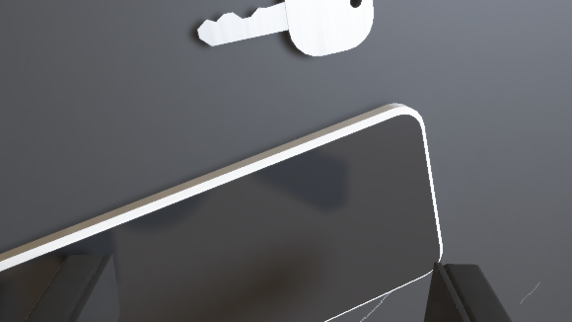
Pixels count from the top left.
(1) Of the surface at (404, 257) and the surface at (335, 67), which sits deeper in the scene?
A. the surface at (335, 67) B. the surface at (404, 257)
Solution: B
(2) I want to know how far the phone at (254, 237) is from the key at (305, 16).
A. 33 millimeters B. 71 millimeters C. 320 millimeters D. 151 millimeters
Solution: B
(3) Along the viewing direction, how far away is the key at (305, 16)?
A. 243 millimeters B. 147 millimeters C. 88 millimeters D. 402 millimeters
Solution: B
